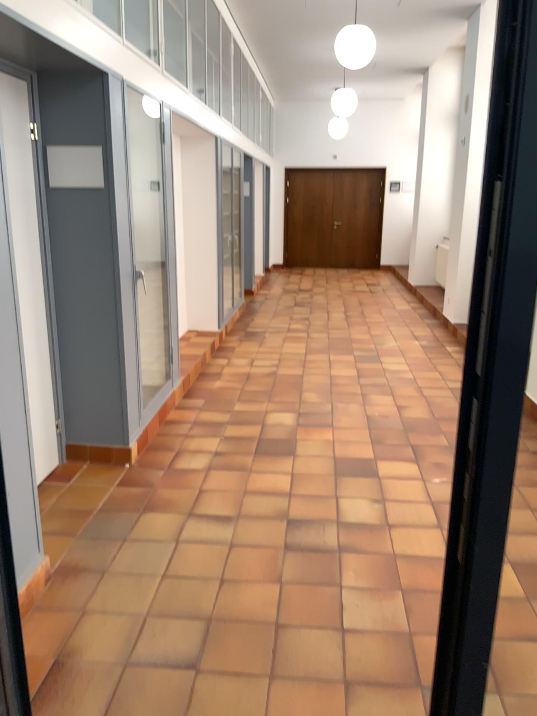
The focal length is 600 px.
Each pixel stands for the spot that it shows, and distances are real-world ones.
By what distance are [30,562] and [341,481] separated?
80.7 inches

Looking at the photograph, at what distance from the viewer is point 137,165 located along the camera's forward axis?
3992 millimetres

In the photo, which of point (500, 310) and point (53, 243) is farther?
point (53, 243)

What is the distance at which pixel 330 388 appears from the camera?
4.99 metres

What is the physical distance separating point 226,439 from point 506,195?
3.21 meters

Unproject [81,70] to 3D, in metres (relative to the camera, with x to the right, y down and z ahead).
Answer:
(-0.91, -1.36, 2.91)

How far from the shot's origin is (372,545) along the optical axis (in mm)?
2766

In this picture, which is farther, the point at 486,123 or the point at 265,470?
the point at 265,470

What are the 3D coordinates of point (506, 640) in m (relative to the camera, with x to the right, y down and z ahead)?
(0.88, 1.06, 2.19)

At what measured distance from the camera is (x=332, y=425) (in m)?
4.23

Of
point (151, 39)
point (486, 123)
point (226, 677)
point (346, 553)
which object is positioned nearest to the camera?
point (486, 123)

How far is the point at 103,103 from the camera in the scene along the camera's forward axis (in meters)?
3.09

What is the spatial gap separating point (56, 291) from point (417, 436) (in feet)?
8.18

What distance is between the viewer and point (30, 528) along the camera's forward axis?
1.75 metres

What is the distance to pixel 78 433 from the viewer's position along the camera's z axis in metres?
3.58

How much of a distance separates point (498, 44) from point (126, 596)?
7.43ft

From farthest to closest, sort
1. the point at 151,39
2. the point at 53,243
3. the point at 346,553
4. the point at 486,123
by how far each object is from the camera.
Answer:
1. the point at 151,39
2. the point at 53,243
3. the point at 346,553
4. the point at 486,123

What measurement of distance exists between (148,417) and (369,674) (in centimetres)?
263

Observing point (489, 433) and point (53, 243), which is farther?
point (53, 243)

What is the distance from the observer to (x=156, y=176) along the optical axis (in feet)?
14.3

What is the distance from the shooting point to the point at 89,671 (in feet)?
6.59

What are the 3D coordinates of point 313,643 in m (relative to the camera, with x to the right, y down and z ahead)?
(0.17, 1.06, 2.16)

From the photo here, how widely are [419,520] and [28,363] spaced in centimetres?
201
